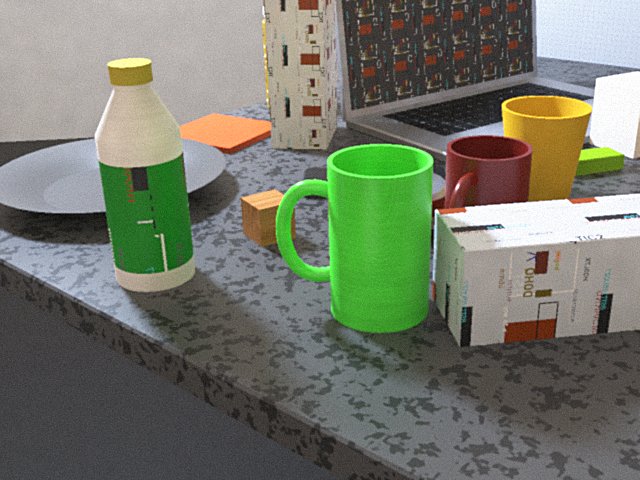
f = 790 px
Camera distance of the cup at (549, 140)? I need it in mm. 695 mm.
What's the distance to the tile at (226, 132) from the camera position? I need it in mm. 952 mm.
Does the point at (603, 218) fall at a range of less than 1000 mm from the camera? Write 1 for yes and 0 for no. 1
